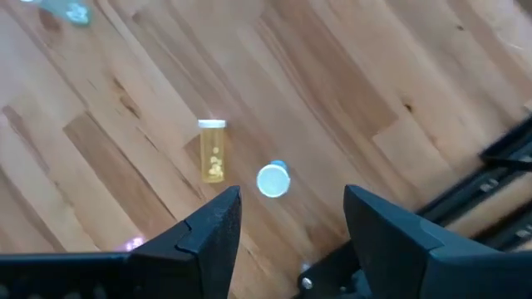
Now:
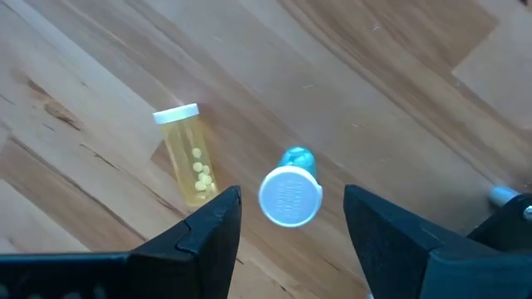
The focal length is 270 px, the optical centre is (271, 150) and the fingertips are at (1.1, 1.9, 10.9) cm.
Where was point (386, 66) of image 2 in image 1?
[338, 125]
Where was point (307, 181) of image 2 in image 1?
[284, 174]
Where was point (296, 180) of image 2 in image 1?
[278, 173]
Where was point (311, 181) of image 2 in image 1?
[285, 174]
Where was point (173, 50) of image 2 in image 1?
[217, 84]
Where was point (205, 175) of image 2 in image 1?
[218, 166]
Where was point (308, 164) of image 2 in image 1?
[285, 168]
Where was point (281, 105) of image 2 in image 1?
[275, 132]
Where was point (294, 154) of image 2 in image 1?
[277, 162]
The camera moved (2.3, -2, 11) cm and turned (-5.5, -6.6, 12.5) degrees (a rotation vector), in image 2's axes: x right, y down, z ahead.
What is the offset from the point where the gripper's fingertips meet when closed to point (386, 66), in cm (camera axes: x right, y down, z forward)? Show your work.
Same point in image 1: (338, 125)
Lens distortion: small
Corrected for the turn = (338, 125) rotated by (5.5, 6.6, -12.5) degrees = (363, 79)
Shift in x = 363 - 386 = -23 px
Pixels from centre = 363 - 271 = 92 px
Depth = (focal length * move right - pixels from centre * move ahead) / shift = (270 * 2.3 - 92 * 11) / (-23) = (621 - 1012) / (-23) = -391 / (-23) = 17.0 cm
Right of the camera = (x - centre x) * depth / focal length = (386 - 271) * 17.0 / 270 = 7.2 cm
Down from the camera = (y - centre y) * depth / focal length = (66 - 150) * 17.0 / 270 = -5.3 cm
From the fingertips = (right, down, depth) - fingertips = (7.2, -5.3, 17.0) - (1.1, 1.9, 10.9) = (6.1, -7.2, 6.1) cm
Between the fingers? no
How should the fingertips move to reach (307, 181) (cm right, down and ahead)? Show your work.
Same point in image 1: (284, 174)
Lens distortion: small
Corrected for the turn = (284, 174) rotated by (5.5, 6.6, -12.5) degrees = (317, 142)
Shift in y = 142 - 181 = -39 px
Pixels from centre = 142 - 150 = -8 px
Depth = (focal length * move down - pixels from centre * move ahead) / shift = (270 * (-2) - (-8) * 11) / (-39) = (-540 - (-88)) / (-39) = -452 / (-39) = 11.6 cm
Right of the camera = (x - centre x) * depth / focal length = (307 - 271) * 11.6 / 270 = 1.5 cm
Down from the camera = (y - centre y) * depth / focal length = (181 - 150) * 11.6 / 270 = 1.3 cm
From the fingertips = (right, down, depth) - fingertips = (1.5, 1.3, 11.6) - (1.1, 1.9, 10.9) = (0.4, -0.6, 0.7) cm
Between the fingers? maybe
